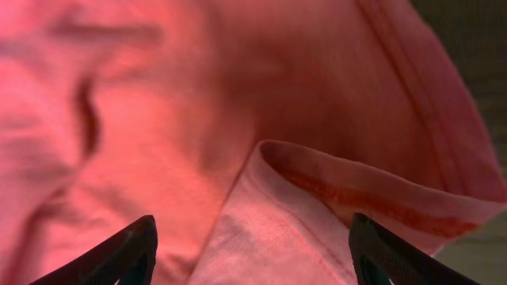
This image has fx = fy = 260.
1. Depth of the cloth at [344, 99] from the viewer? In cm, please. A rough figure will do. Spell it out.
eleven centimetres
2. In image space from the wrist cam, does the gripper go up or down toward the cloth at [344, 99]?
up
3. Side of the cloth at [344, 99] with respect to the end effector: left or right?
right
